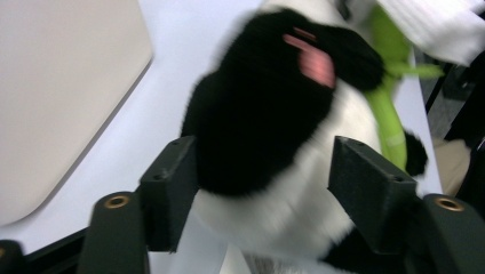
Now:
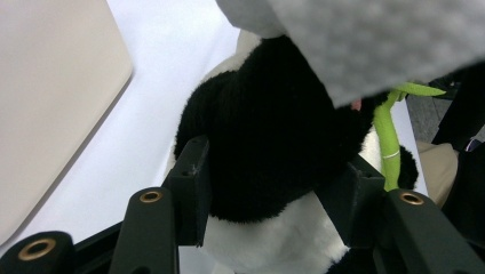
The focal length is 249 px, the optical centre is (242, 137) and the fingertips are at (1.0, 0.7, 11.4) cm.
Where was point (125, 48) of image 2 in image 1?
[147, 32]
